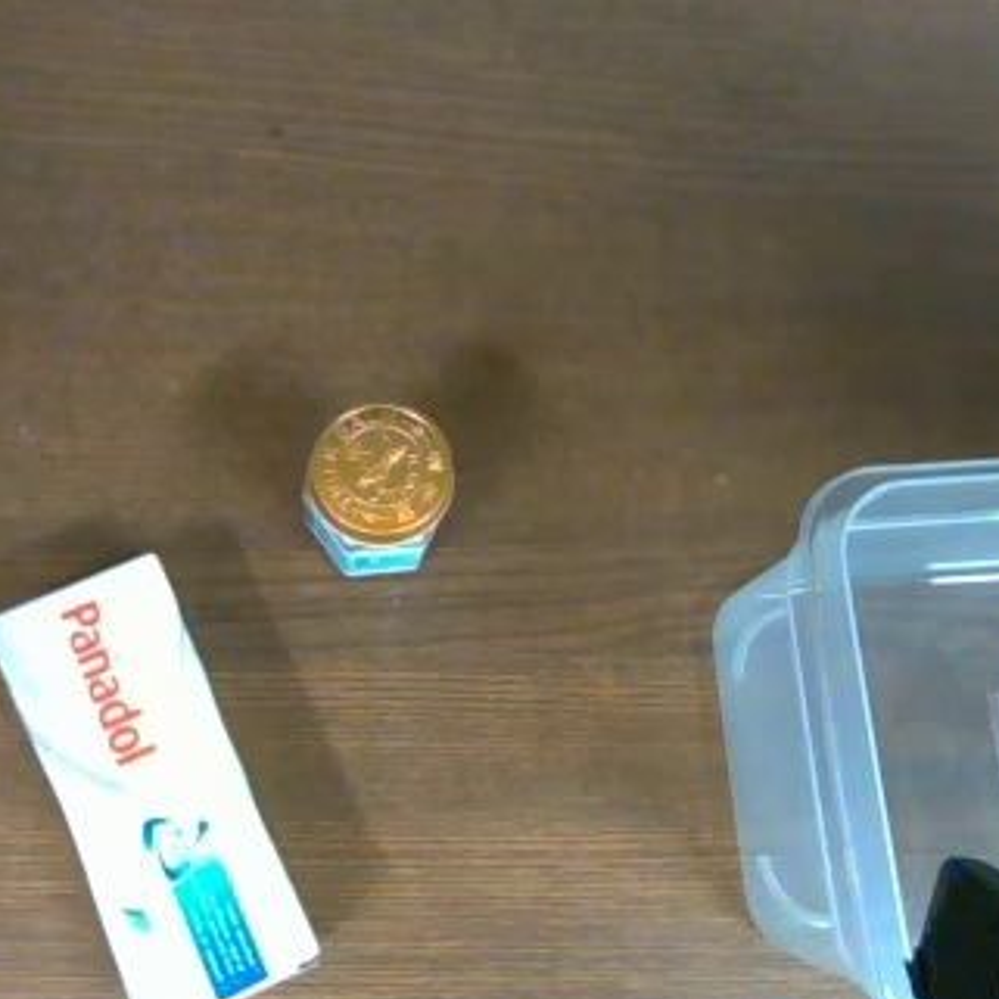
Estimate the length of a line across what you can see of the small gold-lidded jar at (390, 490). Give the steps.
Actual size ≈ 4.0 cm
Edges: (306, 490), (452, 490)
Size in pixels = 452 - 306 = 146 px
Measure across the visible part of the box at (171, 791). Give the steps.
Actual size ≈ 4.5 cm
Edges: (72, 831), (237, 765)
Size in pixels = sqrt((237 - 72)^2 + (831 - 765)^2) = 178 px
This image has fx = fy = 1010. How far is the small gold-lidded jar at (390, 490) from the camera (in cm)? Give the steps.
Depth = focal length * actual size / size in pixels = 1010 * 4.0 / 146 = 27.7 cm
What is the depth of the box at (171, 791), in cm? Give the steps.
Depth = focal length * actual size / size in pixels = 1010 * 4.5 / 178 = 25.5 cm
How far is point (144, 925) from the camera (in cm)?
25.9
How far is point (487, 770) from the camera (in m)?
0.309
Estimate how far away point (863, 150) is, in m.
0.380
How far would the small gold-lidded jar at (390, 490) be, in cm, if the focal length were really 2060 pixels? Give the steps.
Depth = focal length * actual size / size in pixels = 2060 * 4.0 / 146 = 56.4 cm
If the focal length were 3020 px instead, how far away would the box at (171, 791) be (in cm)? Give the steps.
Depth = focal length * actual size / size in pixels = 3020 * 4.5 / 178 = 76.3 cm
